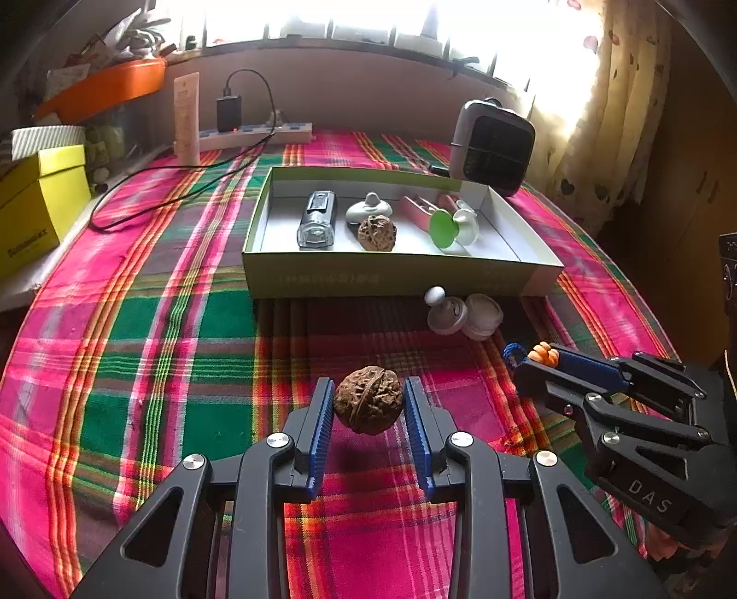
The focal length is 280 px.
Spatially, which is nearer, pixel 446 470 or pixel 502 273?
pixel 446 470

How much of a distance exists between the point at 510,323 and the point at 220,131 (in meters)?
0.524

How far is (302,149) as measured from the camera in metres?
0.388

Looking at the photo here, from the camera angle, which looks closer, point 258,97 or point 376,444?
point 376,444

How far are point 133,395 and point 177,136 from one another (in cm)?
36.3

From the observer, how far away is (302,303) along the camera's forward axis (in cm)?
17.4

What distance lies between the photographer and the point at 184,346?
0.458 ft

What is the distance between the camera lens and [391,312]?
179 millimetres

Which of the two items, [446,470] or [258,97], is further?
[258,97]

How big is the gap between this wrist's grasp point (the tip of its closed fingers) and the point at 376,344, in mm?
35

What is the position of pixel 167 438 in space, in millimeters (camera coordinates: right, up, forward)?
(-98, -61, 104)

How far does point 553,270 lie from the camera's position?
0.633 feet

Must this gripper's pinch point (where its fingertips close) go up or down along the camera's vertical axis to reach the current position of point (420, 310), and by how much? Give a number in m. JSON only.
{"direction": "up", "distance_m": 0.037}

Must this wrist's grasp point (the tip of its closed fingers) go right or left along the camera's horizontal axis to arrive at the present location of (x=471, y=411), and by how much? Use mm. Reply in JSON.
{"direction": "right", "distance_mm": 56}

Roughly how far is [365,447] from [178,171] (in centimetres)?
42.1

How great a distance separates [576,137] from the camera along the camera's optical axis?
51.7cm

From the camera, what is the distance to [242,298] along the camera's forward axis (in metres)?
0.170

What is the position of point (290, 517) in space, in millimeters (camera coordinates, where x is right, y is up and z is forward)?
(-33, -86, 94)

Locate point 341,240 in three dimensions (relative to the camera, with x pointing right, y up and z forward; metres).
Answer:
(-0.021, 0.058, 0.221)

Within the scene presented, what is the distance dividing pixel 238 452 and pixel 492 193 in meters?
0.327

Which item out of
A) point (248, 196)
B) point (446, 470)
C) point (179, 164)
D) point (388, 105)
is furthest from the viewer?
point (388, 105)

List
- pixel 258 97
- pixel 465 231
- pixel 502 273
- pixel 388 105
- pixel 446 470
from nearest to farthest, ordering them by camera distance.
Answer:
1. pixel 446 470
2. pixel 502 273
3. pixel 465 231
4. pixel 258 97
5. pixel 388 105

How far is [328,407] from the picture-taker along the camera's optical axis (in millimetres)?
102

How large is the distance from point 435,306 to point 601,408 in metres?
0.113

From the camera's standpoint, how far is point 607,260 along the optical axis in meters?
0.323

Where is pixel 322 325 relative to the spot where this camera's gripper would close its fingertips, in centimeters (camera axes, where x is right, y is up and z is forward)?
(-2.6, 2.7, 3.4)

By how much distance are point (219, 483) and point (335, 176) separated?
0.264 meters
